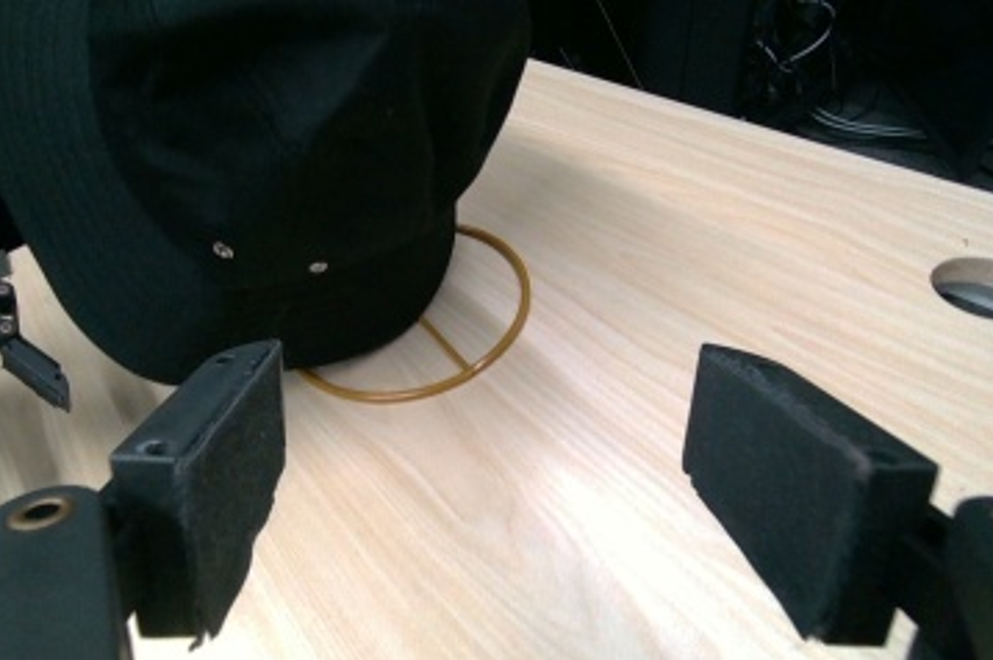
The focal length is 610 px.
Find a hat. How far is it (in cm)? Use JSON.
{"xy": [237, 145], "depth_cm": 20.9}
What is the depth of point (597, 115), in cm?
49.8
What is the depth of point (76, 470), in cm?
34.0
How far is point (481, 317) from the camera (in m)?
0.361
